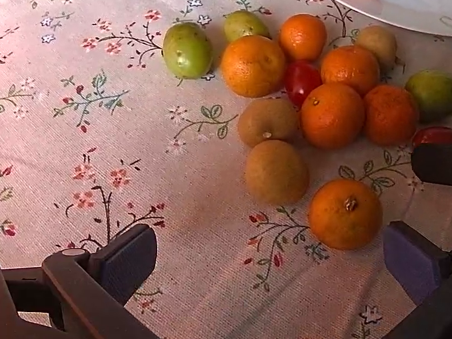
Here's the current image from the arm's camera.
If the items were listed from top to bottom as they appear in the image, would the kiwi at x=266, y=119 come before the orange at x=346, y=210?
Answer:
yes
Seen from the reverse side of a transparent slide of this photo, which side of the orange at x=346, y=210 is the kiwi on: right or left?
Answer:
right
Should I tell a person facing the camera to turn to their right from the orange at x=346, y=210 to find the kiwi?
Answer:
yes
